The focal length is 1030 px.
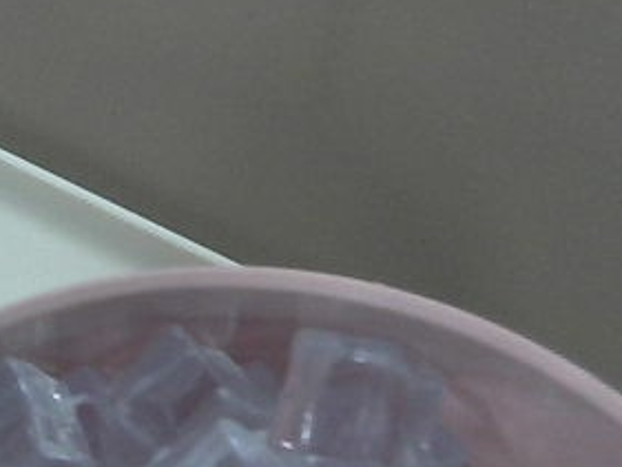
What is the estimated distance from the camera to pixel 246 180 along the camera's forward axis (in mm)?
282

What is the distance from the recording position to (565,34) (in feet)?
0.95

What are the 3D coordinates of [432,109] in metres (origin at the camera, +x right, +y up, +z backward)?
(0.033, 0.034, -0.285)

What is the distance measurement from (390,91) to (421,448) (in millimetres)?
107

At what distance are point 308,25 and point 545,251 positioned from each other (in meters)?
0.09

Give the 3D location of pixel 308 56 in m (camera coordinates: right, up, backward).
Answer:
(-0.001, 0.049, -0.287)

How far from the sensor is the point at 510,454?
0.762 feet

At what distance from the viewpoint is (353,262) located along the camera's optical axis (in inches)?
11.03

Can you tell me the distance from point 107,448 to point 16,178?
0.10 meters

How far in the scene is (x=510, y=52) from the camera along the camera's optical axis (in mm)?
288

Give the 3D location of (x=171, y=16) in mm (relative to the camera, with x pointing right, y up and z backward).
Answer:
(-39, 62, -287)

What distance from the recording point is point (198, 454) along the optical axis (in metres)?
0.20

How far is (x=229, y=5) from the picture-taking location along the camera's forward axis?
288 millimetres

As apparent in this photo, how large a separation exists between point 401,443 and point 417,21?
0.409ft

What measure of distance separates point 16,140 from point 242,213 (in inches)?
2.65

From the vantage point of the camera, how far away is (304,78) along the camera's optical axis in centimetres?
28.6

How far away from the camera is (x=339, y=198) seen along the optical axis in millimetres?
282
